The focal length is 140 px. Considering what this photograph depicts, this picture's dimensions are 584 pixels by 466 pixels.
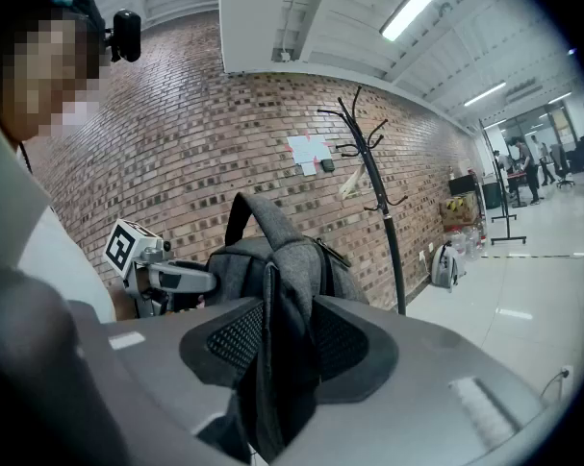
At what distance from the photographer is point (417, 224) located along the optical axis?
1217 mm

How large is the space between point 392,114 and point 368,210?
4.485 ft

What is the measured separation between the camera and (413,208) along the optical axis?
1206 millimetres

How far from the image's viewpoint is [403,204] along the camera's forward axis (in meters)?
1.17

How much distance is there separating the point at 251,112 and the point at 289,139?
0.36 m

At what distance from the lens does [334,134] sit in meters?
1.00

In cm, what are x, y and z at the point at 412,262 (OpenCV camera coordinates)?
(119.2, 30.7, 119.1)

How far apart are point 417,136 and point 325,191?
1.73 m

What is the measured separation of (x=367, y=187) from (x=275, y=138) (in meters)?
0.80

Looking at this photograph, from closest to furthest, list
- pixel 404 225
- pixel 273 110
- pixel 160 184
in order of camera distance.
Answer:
1. pixel 160 184
2. pixel 273 110
3. pixel 404 225

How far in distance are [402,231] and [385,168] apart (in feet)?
1.97

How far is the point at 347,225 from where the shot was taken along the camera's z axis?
3.314 ft

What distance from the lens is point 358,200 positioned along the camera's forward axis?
103.7 cm

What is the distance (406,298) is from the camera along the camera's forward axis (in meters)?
1.17

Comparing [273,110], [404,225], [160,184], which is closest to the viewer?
[160,184]

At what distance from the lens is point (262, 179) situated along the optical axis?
874mm

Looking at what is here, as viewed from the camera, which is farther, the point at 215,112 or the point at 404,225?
the point at 404,225

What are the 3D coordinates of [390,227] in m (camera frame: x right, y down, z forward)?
(0.530, -0.028, 0.697)

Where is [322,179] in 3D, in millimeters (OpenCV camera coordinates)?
(217, -378, 969)

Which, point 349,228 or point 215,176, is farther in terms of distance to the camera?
point 349,228

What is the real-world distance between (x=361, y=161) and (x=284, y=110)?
0.74m

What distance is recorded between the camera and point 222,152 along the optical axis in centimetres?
81.4

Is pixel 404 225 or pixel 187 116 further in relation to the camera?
pixel 404 225
